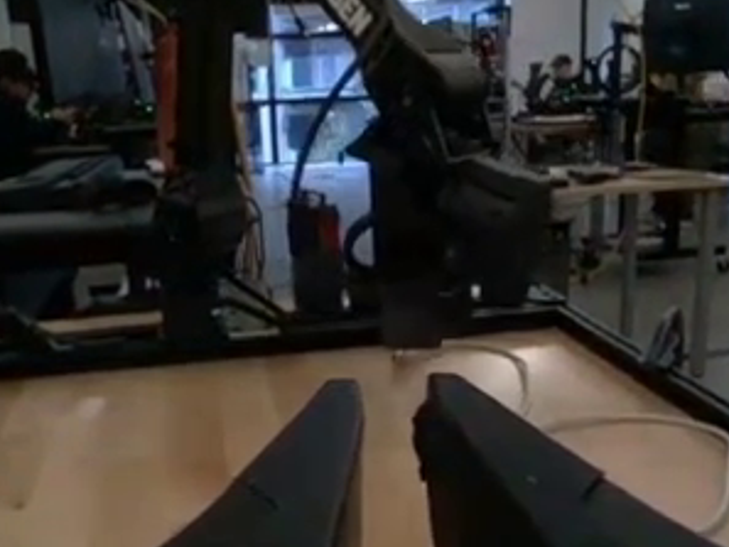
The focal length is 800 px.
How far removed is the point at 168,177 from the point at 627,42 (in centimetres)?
414.1

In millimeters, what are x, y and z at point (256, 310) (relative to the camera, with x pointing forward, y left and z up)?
(785, 109, -37)

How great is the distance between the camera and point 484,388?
2.172 feet

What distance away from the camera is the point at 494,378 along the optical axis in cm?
67.9

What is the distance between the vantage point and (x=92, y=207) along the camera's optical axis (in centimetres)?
107.8

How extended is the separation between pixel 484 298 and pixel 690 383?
0.170 m

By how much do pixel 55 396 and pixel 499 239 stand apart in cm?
39.5

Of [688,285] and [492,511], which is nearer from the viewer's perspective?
[492,511]

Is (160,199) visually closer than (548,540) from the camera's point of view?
No

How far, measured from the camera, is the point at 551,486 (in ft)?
0.242

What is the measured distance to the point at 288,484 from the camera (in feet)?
0.240

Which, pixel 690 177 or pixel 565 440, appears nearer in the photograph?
pixel 565 440

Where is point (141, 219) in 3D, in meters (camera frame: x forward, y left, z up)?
(1.033, 0.297, 0.071)

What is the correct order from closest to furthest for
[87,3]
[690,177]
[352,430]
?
[352,430] → [87,3] → [690,177]

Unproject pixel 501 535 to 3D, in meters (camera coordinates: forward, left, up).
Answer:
(0.073, -0.012, -0.024)

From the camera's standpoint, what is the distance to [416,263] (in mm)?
622

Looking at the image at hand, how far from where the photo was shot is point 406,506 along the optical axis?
485 mm

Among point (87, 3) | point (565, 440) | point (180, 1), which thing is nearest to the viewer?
point (565, 440)

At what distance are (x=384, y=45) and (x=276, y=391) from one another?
29.3 cm

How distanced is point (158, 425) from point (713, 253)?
3059mm

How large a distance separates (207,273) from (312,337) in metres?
0.118

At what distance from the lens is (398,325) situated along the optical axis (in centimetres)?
63.0

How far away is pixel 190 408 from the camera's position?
63.4 cm
